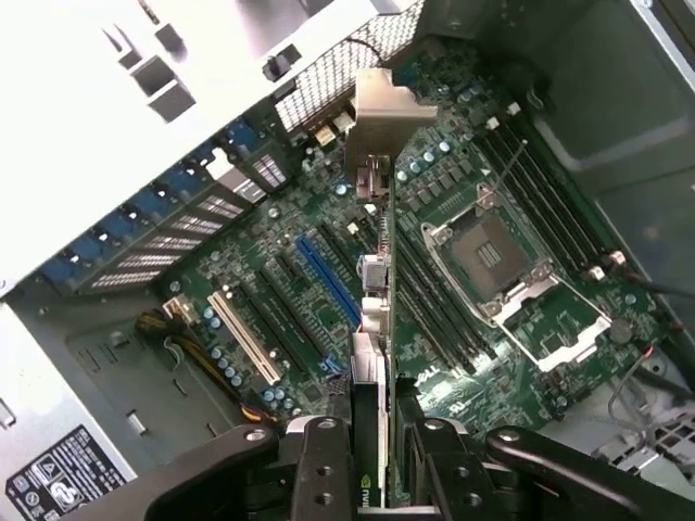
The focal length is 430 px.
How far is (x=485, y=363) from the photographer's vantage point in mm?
348

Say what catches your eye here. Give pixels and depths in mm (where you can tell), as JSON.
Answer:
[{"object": "motherboard", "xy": [270, 282], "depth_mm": 340}, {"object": "processor socket", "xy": [488, 254], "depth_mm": 347}, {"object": "graphics card", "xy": [376, 305]}, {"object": "bracket", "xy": [389, 103]}]

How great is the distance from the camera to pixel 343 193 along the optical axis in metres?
0.340

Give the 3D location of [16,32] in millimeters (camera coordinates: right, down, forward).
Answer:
(-284, -202, 365)

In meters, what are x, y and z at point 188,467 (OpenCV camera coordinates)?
(-0.032, 0.041, 0.086)

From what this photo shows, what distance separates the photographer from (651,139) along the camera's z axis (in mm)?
252

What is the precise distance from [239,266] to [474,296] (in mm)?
192

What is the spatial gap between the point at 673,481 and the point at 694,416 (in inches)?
4.32

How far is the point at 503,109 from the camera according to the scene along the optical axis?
1.070 ft

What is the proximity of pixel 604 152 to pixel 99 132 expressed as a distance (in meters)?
0.400

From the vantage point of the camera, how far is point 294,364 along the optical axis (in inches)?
13.55

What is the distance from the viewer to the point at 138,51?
1.156ft

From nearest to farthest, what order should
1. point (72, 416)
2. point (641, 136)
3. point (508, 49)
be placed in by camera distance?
point (72, 416) → point (641, 136) → point (508, 49)

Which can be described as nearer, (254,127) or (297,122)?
(254,127)

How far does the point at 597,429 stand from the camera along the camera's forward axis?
36.5 centimetres

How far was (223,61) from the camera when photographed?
0.359 metres

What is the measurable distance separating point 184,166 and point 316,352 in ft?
0.578

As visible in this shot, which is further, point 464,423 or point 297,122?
point 464,423
